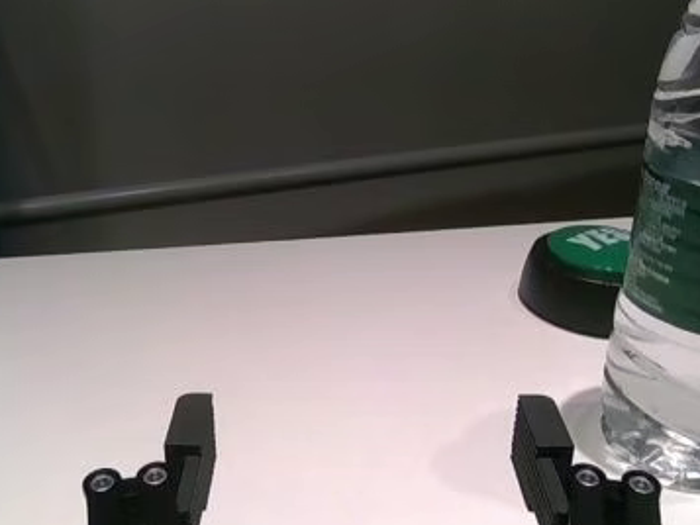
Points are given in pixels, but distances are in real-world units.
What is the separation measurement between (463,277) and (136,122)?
53.6 centimetres

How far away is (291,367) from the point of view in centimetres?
38.0

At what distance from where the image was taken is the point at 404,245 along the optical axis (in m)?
0.515

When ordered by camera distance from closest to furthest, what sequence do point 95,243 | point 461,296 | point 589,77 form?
point 461,296
point 95,243
point 589,77

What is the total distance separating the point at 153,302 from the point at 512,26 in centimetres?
70.8

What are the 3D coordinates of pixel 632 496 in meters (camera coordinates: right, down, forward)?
(0.050, 0.041, 0.139)

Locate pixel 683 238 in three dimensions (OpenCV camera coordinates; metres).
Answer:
(0.117, -0.009, 0.274)

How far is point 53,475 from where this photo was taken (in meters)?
0.305

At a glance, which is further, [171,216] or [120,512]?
[171,216]

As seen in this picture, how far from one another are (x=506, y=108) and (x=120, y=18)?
510 mm

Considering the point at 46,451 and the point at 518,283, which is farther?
the point at 518,283

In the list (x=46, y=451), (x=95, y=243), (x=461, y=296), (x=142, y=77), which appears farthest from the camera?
(x=95, y=243)

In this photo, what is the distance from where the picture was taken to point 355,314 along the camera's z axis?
42.9 cm

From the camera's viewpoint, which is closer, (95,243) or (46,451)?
(46,451)

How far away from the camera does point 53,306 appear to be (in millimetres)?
429

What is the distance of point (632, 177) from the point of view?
3.722ft

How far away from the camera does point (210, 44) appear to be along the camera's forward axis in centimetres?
86.0

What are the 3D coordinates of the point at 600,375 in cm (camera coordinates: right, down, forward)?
(12.1, 5.4, 38.0)

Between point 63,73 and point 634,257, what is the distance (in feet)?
2.313

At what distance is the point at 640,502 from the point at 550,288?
289 mm

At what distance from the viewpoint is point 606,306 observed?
41.4 centimetres

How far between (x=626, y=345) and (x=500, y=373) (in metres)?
0.082

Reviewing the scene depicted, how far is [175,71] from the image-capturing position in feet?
2.823
